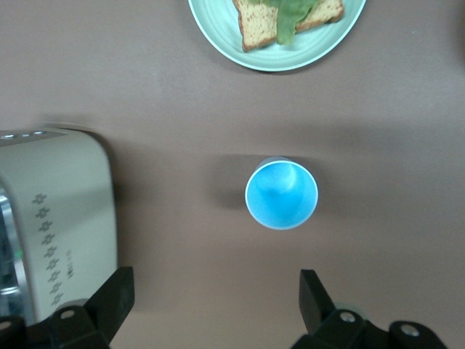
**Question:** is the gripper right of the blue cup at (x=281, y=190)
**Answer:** No.

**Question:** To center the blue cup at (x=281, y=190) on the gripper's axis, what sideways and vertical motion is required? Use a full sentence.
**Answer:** Move the gripper 7.2 cm to the right and 2.6 cm up.

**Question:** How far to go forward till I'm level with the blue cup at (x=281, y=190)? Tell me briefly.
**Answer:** Approx. 21.6 cm.

